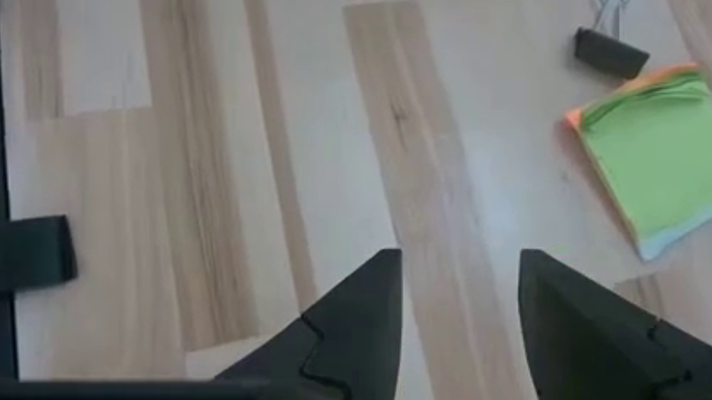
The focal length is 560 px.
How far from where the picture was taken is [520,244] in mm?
240

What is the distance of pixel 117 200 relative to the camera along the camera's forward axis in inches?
9.00

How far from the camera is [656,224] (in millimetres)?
243

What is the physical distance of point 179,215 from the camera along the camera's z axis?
0.752 ft

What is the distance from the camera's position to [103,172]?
23.1cm

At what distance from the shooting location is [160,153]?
9.24 inches

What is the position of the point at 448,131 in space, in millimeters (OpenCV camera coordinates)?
(43, -32, 250)

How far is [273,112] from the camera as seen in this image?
24.4 centimetres

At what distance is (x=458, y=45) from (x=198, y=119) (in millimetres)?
125

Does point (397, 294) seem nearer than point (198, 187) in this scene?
Yes

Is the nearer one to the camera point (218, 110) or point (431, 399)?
point (431, 399)

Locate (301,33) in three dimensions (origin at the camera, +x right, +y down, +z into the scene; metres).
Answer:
(-0.025, -0.077, 0.255)

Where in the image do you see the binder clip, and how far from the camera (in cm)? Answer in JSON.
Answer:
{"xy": [609, 47], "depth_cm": 25.4}

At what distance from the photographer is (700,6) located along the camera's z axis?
0.284 meters

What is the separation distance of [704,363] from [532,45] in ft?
0.764

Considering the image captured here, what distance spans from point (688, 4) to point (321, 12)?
7.97 inches

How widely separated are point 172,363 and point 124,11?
0.151 meters
